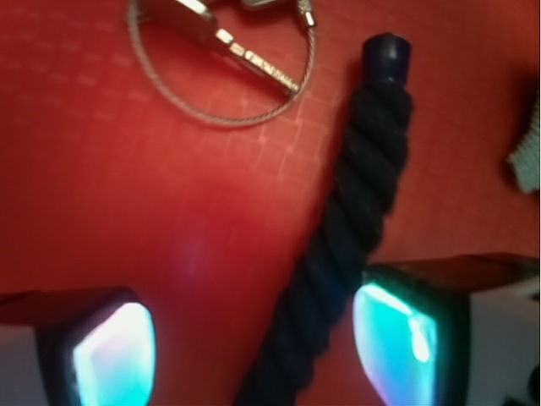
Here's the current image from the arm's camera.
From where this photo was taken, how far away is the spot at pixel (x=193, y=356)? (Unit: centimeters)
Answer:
8.9 cm.
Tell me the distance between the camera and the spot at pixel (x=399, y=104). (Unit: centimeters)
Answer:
6.8 cm.
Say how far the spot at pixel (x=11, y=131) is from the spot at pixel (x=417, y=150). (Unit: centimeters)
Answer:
12.6 cm.
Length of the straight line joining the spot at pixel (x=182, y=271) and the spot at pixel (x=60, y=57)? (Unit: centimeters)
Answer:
7.4 cm.
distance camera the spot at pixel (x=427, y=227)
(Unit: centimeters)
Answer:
9.0 cm.
